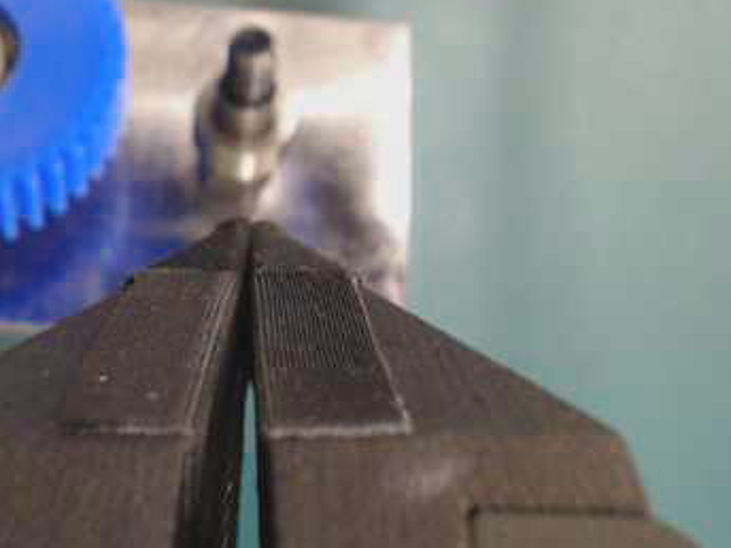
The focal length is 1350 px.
(1) How far off is the spot @ (347, 130) from whoever took this picture (meters)? Roughly is fine.
Solution: Approx. 0.35 meters.
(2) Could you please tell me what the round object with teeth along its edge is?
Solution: A gear
(3) what depth is point (508, 200) at
Answer in meters. Roughly is fine.
Solution: Approx. 0.37 meters.
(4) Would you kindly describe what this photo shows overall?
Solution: Two dark gripper fingers with ridged pads point towards a shiny metal plate. An upright metal peg stands on the plate, and part of a blue gear is visible at the upper left. The background is a plain, blurry blue-green.
(5) Give me the depth of the shaft @ (245, 88). Answer in meters. Roughly is fine.
Solution: Approx. 0.29 meters.
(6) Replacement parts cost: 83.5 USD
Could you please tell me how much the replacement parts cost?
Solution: The replacement parts cost 83.5 USD.
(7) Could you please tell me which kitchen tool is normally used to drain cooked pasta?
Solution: A colander
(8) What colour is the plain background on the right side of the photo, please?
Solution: Blue-green (teal)
